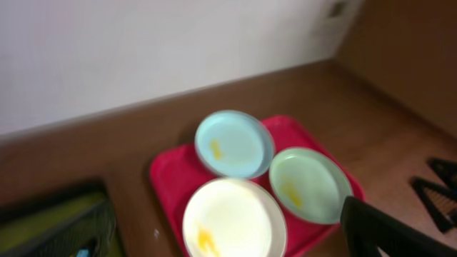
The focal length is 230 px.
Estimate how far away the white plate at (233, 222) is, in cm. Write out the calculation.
Real size ≈ 19.0 cm
Edge pixels: (183, 217), (283, 217)
Apparent size = 283 - 183 = 100 px
Depth = focal length × real size / apparent size = 230 × 19.0 / 100 = 43.7 cm
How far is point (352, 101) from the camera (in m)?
0.83
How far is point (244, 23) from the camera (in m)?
0.64
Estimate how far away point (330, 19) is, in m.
0.85
